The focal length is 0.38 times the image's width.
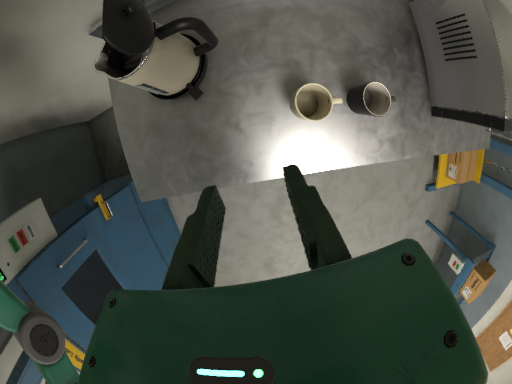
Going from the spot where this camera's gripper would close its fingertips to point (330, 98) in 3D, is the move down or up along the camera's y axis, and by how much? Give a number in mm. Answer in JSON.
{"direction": "up", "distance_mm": 179}

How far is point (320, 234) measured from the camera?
70 millimetres

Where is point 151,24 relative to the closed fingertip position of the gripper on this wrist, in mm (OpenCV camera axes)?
(-149, -236, 29)

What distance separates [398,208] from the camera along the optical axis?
1.50 meters

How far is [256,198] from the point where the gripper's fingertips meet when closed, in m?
1.35

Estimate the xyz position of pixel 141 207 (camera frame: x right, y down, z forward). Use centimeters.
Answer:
(-79.3, 10.7, 117.3)

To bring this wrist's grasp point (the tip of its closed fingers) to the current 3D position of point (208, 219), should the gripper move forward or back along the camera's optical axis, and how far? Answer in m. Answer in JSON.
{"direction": "back", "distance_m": 0.040}

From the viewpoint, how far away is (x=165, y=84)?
320 millimetres

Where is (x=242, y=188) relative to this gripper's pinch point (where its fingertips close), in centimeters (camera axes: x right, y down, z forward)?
(-10.0, -1.9, 132.5)

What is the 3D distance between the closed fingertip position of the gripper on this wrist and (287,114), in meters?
0.35

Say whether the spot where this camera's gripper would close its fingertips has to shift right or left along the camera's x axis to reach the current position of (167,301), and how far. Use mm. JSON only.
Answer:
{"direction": "left", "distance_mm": 23}

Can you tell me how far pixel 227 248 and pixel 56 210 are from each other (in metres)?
1.53

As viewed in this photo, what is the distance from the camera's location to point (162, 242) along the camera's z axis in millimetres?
1348

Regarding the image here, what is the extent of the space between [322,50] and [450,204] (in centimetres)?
246.7

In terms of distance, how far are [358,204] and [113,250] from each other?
1795 mm

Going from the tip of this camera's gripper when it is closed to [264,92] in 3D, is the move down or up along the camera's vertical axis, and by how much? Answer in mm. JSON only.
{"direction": "up", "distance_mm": 231}

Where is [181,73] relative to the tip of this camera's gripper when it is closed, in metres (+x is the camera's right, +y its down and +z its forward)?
(-0.150, -0.236, 0.179)

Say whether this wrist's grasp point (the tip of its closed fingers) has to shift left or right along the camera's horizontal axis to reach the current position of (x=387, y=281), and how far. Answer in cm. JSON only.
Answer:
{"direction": "right", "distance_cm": 3.4}

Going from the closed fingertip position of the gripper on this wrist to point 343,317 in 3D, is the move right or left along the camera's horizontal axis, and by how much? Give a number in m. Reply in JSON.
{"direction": "right", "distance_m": 0.021}

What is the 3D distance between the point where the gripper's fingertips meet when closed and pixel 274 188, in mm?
1324
